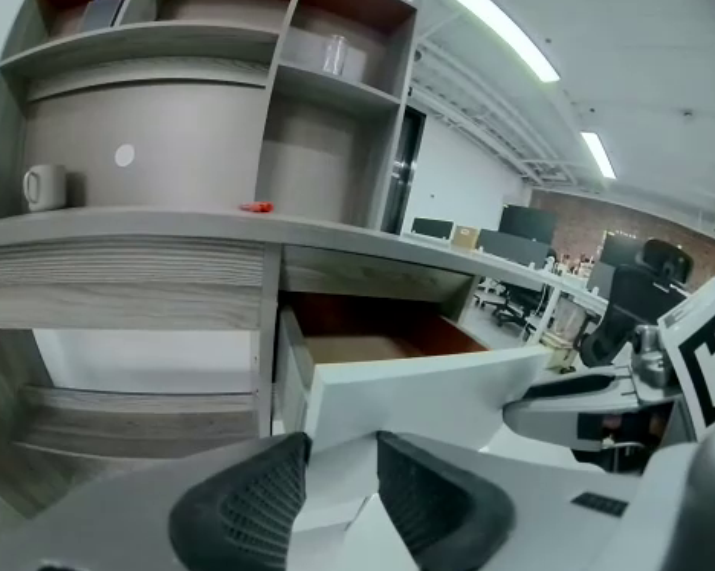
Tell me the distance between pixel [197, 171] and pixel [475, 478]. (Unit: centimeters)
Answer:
60 cm
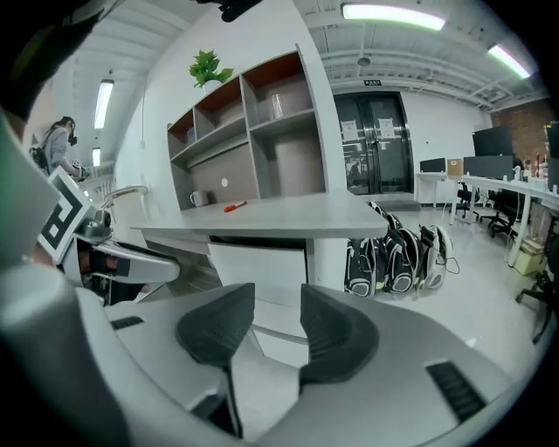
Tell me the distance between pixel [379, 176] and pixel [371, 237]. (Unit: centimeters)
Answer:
325 cm
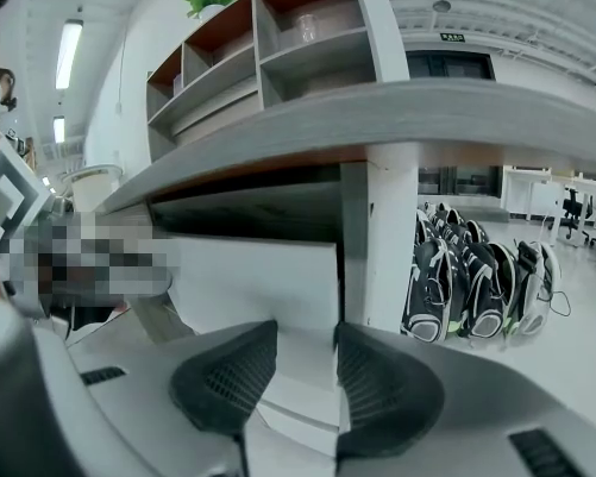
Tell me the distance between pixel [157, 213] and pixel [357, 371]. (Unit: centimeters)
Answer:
22 cm
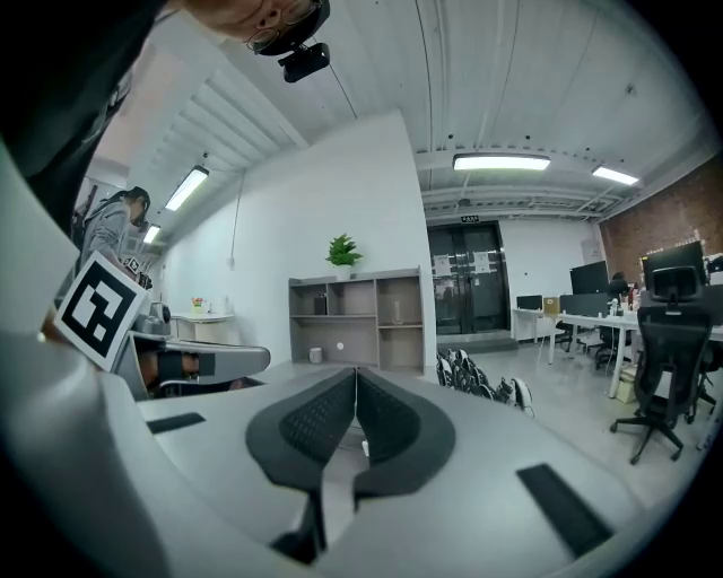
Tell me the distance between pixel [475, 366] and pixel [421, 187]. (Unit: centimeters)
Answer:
250 cm
